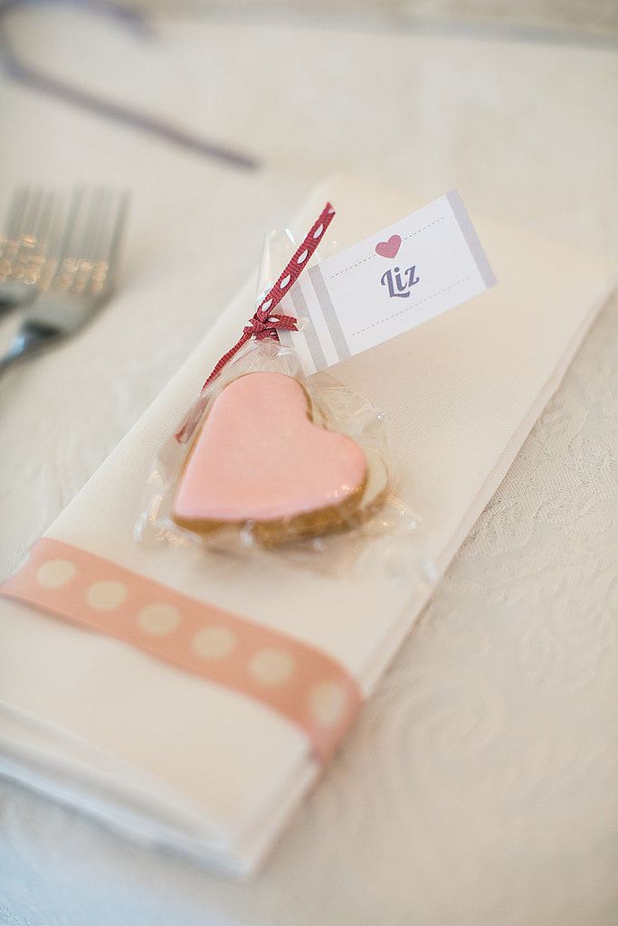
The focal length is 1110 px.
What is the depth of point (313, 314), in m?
0.349
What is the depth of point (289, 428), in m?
0.321
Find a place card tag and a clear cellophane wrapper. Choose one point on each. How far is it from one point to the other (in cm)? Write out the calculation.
Place card tag: pixel (386, 284), depth ≈ 33.7 cm
Clear cellophane wrapper: pixel (325, 412), depth ≈ 33.9 cm
Offset in the image plane ≈ 4.3 cm
Depth offset = 33.9 - 33.7 = 0.2 cm
Total distance = √(offset in the image plane² + depth offset²) = √(4.3² + 0.2²) = 4.3 cm
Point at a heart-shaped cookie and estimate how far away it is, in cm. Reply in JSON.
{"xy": [269, 465], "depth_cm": 31.4}
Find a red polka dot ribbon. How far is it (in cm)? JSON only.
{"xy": [278, 292], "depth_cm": 34.7}
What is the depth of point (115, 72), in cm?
57.0
